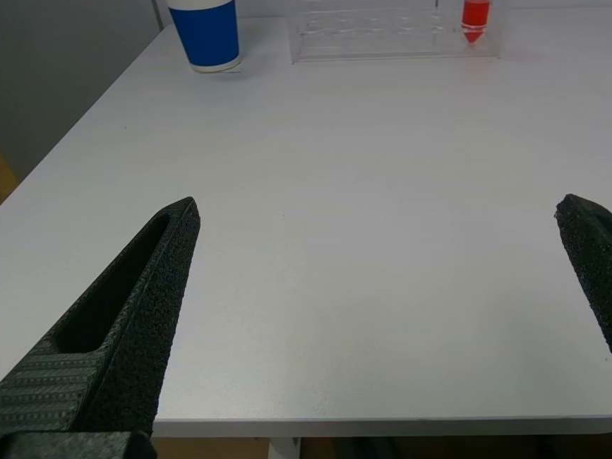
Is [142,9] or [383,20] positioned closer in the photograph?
[383,20]

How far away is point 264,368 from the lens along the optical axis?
0.237 m

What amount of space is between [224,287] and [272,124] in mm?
192

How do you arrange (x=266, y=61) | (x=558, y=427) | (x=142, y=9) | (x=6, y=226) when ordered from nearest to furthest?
(x=558, y=427) < (x=6, y=226) < (x=266, y=61) < (x=142, y=9)

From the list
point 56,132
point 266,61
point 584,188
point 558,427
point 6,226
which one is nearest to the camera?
point 558,427

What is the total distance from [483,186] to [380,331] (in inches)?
5.81

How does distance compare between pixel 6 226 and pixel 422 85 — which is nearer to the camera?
pixel 6 226

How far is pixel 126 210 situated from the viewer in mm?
348

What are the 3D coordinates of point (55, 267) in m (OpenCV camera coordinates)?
(-0.162, 0.025, 0.311)

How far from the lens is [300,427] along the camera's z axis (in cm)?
21.5

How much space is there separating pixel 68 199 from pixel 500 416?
33.5 centimetres

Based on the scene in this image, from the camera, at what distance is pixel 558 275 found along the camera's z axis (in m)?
0.255

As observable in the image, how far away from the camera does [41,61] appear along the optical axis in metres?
0.866

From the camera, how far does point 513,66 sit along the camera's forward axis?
1.522ft

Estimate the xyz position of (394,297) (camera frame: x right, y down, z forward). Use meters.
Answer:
(0.051, 0.039, 0.259)

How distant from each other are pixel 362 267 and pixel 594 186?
18.4 centimetres

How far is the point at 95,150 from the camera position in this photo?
1.368 ft

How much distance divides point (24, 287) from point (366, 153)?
0.256 m

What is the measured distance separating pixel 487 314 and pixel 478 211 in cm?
8.7

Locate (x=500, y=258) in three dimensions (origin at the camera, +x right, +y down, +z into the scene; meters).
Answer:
(0.120, 0.018, 0.271)

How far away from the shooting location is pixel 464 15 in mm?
479

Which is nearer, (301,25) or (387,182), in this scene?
(387,182)

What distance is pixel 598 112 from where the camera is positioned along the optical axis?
0.379 metres
